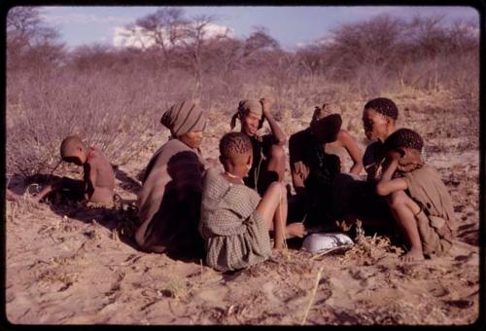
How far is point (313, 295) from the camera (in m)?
2.691
